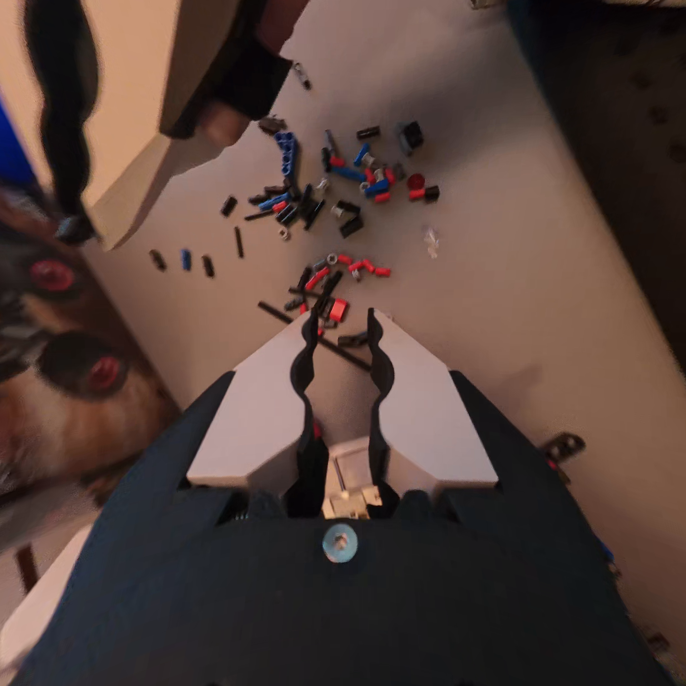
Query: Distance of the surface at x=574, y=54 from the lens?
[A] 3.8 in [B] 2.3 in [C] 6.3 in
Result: C
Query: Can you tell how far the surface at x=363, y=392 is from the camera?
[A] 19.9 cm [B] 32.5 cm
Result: A
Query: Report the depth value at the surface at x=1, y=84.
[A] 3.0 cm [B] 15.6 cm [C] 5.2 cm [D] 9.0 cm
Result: D
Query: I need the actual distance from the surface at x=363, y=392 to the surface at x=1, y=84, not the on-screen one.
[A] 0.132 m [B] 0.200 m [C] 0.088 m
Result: B
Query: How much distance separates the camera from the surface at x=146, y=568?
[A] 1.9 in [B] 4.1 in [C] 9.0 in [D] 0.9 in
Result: A
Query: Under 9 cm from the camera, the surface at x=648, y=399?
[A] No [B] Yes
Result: A
